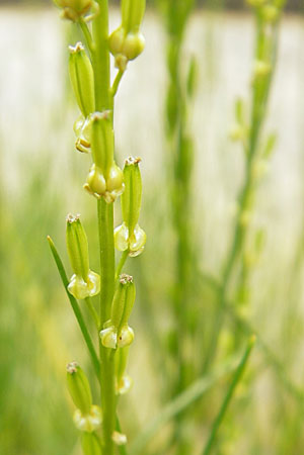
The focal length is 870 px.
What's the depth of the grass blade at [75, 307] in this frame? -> 6 cm
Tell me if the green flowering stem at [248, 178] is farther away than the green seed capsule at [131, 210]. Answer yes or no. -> yes
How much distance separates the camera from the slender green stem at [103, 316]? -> 5 cm
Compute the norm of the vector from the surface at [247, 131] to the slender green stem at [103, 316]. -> 5 cm
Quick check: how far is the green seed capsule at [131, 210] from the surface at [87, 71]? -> 1 cm
